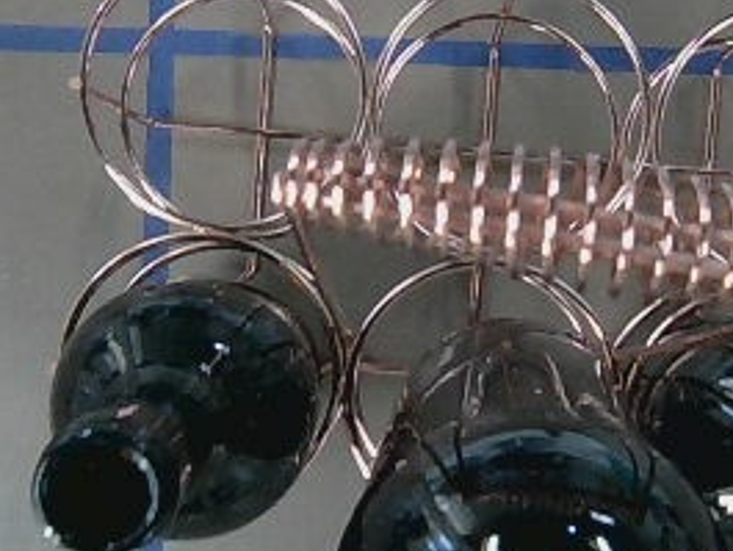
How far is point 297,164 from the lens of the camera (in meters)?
0.212

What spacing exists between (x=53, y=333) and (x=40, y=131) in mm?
78

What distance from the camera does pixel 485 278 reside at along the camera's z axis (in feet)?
1.558

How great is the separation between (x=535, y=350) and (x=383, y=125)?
21.0 centimetres

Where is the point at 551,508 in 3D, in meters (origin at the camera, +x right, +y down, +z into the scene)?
(0.029, 0.037, 0.200)

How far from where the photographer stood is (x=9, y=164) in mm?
510

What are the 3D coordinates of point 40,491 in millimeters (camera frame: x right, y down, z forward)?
(-63, 42, 253)

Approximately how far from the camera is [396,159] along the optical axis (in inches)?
7.98

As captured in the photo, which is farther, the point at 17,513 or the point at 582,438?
the point at 17,513

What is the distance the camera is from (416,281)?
1.625 feet

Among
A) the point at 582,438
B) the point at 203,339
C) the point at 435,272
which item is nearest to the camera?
the point at 582,438

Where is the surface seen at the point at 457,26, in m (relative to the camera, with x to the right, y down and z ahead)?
(0.036, -0.097, 0.504)

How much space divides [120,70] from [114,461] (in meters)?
0.287

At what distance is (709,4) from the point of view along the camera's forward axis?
0.501 metres

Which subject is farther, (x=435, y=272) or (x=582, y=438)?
(x=435, y=272)

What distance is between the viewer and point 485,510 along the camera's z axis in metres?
0.202

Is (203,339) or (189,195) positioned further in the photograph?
(189,195)

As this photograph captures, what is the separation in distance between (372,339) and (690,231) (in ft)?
1.011

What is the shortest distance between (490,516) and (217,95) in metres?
0.335

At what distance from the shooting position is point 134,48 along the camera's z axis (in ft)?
1.667

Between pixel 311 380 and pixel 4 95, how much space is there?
0.228 metres

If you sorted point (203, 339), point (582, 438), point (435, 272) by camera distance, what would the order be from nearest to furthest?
point (582, 438) → point (203, 339) → point (435, 272)

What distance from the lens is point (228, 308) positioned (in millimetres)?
336
